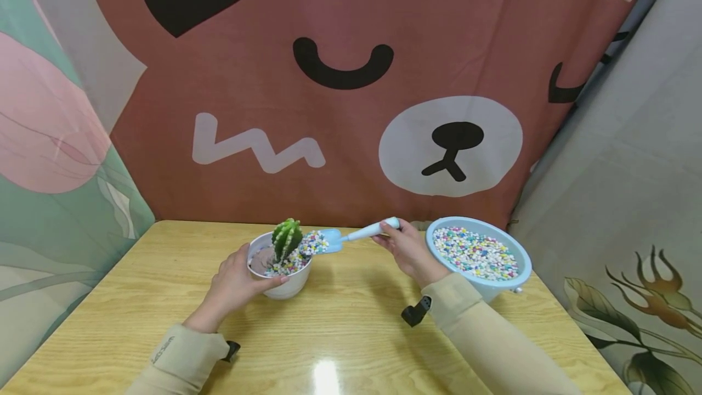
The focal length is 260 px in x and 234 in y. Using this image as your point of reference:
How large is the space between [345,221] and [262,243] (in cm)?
26.8

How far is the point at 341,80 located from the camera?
0.494m

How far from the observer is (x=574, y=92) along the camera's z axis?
580 millimetres

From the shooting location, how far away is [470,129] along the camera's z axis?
22.06 inches

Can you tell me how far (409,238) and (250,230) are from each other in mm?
458

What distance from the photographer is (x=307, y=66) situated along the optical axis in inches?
18.59

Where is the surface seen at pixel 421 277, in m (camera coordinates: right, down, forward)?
(0.117, 0.143, 0.417)

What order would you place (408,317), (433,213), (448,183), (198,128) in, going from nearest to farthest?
(408,317)
(198,128)
(448,183)
(433,213)

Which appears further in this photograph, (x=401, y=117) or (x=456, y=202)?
(x=456, y=202)

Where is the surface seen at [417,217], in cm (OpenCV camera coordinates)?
(19.9, 6.3, 75.1)

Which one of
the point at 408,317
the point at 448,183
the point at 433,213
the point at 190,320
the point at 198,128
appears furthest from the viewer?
the point at 433,213

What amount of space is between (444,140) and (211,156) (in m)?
0.519

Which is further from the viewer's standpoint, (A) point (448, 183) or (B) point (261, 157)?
(A) point (448, 183)

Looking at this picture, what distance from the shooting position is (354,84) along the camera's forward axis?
1.651 ft

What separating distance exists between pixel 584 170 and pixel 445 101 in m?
0.342

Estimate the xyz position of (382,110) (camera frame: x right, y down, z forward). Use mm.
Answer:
(71, -202, 540)

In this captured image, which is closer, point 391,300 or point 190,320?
point 190,320

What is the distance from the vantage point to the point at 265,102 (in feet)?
1.681

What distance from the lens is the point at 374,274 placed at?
0.612 metres

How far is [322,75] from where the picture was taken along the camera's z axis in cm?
48.7

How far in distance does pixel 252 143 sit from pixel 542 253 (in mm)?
767

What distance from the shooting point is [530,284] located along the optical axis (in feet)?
2.079

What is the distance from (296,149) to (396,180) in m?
0.257
